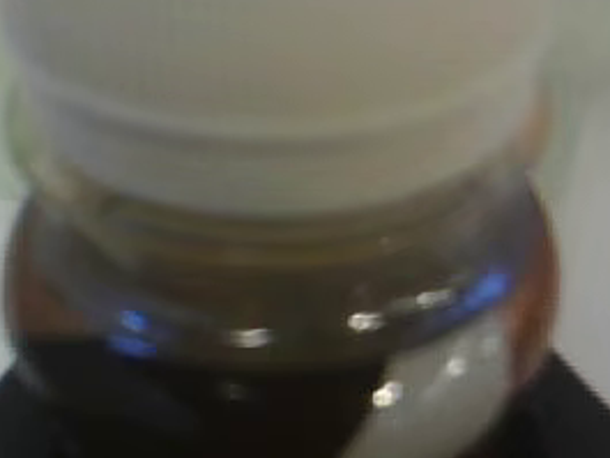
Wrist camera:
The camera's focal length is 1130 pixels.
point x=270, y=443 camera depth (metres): 0.078
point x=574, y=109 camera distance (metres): 0.387
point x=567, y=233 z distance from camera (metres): 0.364
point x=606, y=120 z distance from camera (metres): 0.386
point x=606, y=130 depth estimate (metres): 0.385
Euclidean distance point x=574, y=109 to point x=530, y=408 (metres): 0.304
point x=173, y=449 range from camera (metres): 0.080
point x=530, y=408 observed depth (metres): 0.098
